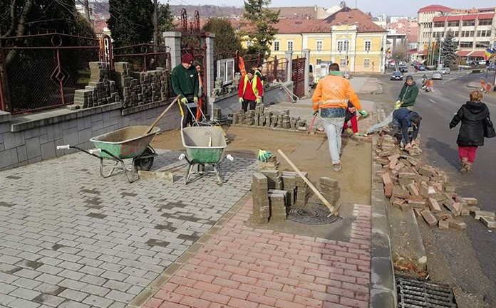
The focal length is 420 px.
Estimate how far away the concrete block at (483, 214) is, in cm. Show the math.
Edge pixels: (474, 215), (495, 215)
Real size ~ 33.0 cm
Size in the image = 495 - 474 = 21 px
Distance = focal length * real size / size in the image = 420 * 33.0 / 21 = 660.0 cm
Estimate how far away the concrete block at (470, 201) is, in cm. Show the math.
Edge pixels: (463, 199), (477, 200)
Real size ~ 23.4 cm
Size in the image = sqrt((477 - 463)**2 + (200 - 199)**2) = 14 px
Distance = focal length * real size / size in the image = 420 * 23.4 / 14 = 702.0 cm
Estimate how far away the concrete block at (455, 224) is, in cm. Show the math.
Edge pixels: (447, 220), (466, 226)
Real size ~ 28.9 cm
Size in the image = sqrt((466 - 447)**2 + (226 - 220)**2) = 20 px
Distance = focal length * real size / size in the image = 420 * 28.9 / 20 = 606.9 cm
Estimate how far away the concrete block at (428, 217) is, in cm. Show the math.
Edge pixels: (422, 209), (435, 225)
Real size ~ 29.7 cm
Size in the image = sqrt((435 - 422)**2 + (225 - 209)**2) = 21 px
Distance = focal length * real size / size in the image = 420 * 29.7 / 21 = 594.0 cm
